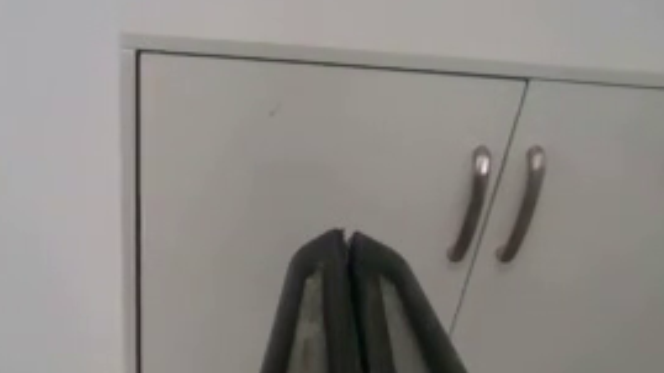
Estimate the distance between the camera and point (487, 361). Use millimeters.
Answer:
644mm.
From point (109, 339), how far is point (497, 164)? Use millimeters.
Answer:
565mm.
Compute the depth of point (127, 174) in camera coordinates. Use millimeters.
Answer:
493mm.
Point (102, 109) is how far from the camera? Use millimeters.
Answer:
787mm.
In terms of depth, which comes first from the camera: point (109, 339) or point (497, 164)?
Answer:
Point (497, 164).
